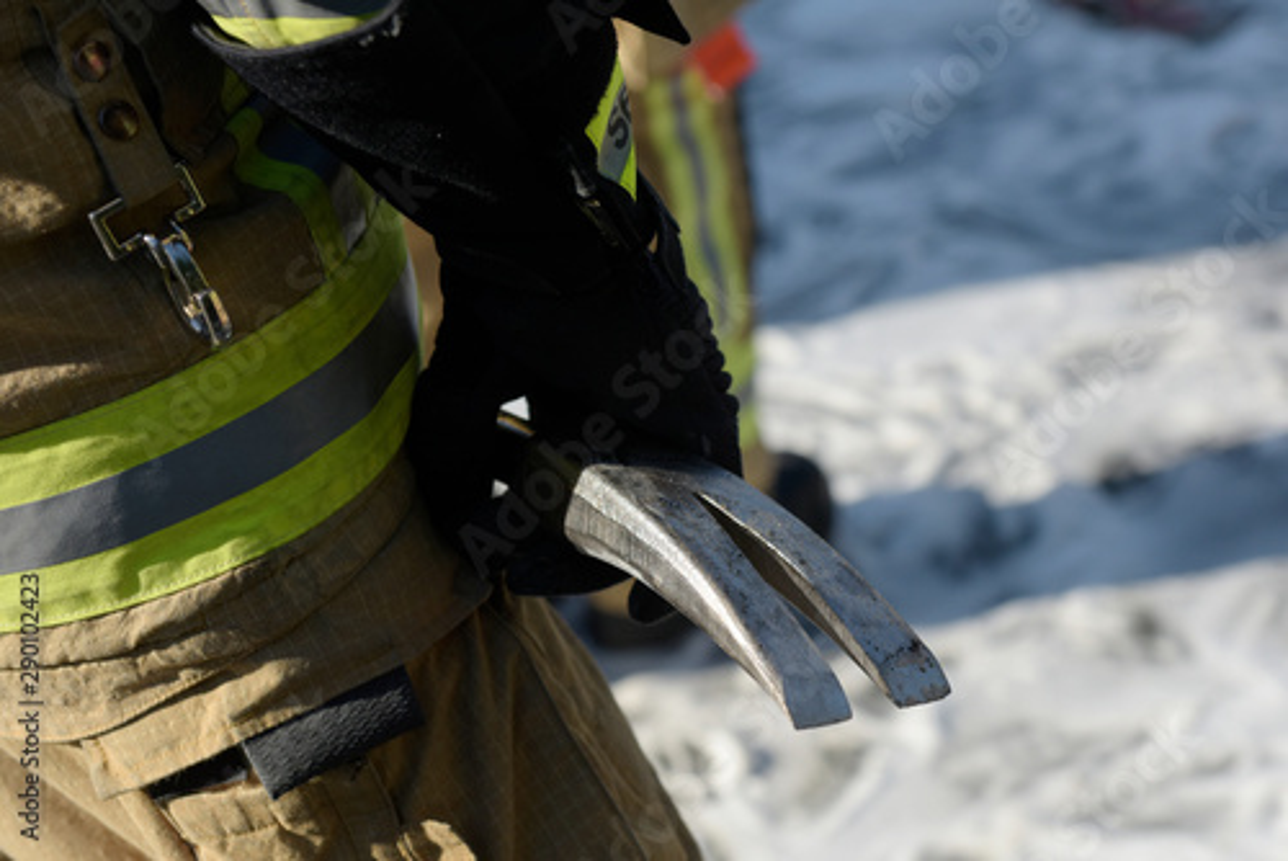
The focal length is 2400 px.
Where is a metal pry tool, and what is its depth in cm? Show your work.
Location: (743, 576)
Endpoints: (531, 447), (933, 699)
Size in the image = sqrt((933 - 531)^2 + (699 - 447)^2) = 474 px
True size: about 18.4 cm
Depth = focal length * true size / size in the image = 2400 * 18.4 / 474 = 93.2 cm
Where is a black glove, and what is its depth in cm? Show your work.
Location: (565, 380)
Endpoints: (472, 555), (663, 210)
Size in the image = sqrt((663 - 472)^2 + (555 - 210)^2) = 394 px
True size: about 16.1 cm
Depth = focal length * true size / size in the image = 2400 * 16.1 / 394 = 98.1 cm
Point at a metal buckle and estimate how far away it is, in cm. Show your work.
Location: (173, 261)
Endpoints: (122, 199), (227, 341)
Size in the image = sqrt((227 - 122)^2 + (341 - 199)^2) = 177 px
True size: about 6.6 cm
Depth = focal length * true size / size in the image = 2400 * 6.6 / 177 = 89.5 cm
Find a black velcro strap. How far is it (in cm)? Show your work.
Location: (333, 733)
Endpoints: (256, 772), (413, 692)
Size in the image = sqrt((413 - 256)^2 + (772 - 692)^2) = 176 px
True size: about 6.9 cm
Depth = focal length * true size / size in the image = 2400 * 6.9 / 176 = 94.1 cm
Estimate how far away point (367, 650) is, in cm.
95.4
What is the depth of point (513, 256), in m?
0.915
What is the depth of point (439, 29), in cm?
84.4
